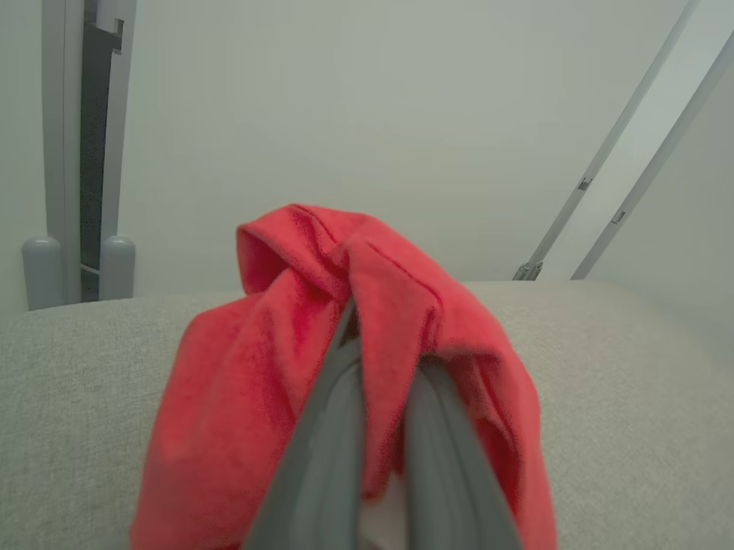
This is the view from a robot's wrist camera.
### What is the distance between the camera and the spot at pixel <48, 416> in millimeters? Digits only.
192

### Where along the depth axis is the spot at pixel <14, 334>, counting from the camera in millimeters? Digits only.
238

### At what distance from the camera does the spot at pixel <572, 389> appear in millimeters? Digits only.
312

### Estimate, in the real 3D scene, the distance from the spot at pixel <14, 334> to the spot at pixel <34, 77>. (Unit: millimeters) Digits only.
288

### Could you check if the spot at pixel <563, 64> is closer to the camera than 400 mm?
no

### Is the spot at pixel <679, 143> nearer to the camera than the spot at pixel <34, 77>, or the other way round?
spot at pixel <34, 77>

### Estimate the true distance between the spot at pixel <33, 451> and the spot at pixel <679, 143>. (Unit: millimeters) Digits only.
1061

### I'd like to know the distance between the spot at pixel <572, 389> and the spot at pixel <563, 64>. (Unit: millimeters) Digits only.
724

